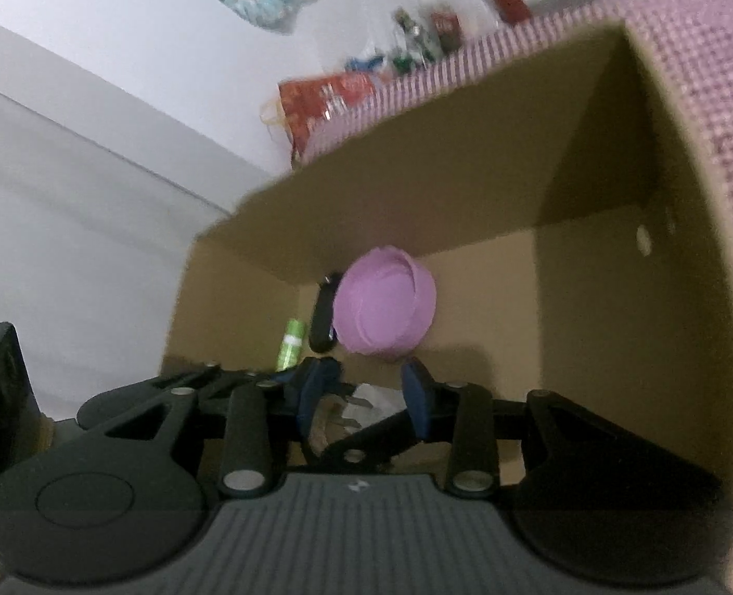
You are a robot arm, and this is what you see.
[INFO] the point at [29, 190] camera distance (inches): 31.7
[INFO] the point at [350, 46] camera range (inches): 44.0
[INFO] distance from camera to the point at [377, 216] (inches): 9.8
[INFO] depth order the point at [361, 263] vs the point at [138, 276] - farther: point at [138, 276]
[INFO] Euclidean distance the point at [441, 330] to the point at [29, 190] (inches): 48.0
